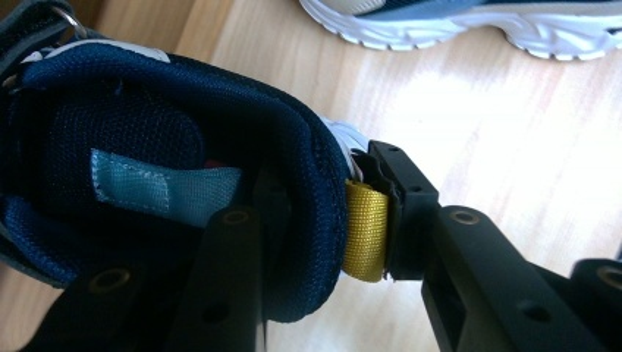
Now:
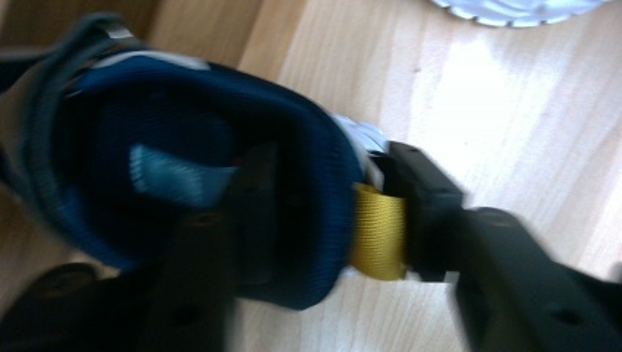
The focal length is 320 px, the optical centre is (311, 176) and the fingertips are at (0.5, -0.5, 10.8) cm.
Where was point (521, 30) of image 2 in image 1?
[399, 53]
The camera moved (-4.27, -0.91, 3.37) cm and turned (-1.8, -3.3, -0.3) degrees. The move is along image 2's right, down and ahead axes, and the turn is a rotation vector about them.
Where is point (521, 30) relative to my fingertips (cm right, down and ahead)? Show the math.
In image 1: (399, 53)
Lens distortion: small
With the camera's turn undone = (399, 53) rotated by (1.8, 3.3, 0.3) degrees = (421, 39)
Disparity in x = 421 − 521 = -100 px
Pixels from centre = 421 − 311 = 110 px
Depth = (focal length × move right − pixels from centre × move ahead) ÷ disparity = (320 × (-4.27) − 110 × 3.37) ÷ (-100) = (-1366.4 − 370.7) ÷ (-100) = -1737.1 ÷ (-100) = 17.4 cm
Right of the camera ≈ 11.6 cm
Down from the camera ≈ -8.1 cm
From the fingertips = (right, down, depth) − fingertips = (11.6, -8.1, 17.4) − (0.5, -0.5, 10.8) = (11.1, -7.6, 6.6) cm
Between the fingers? no
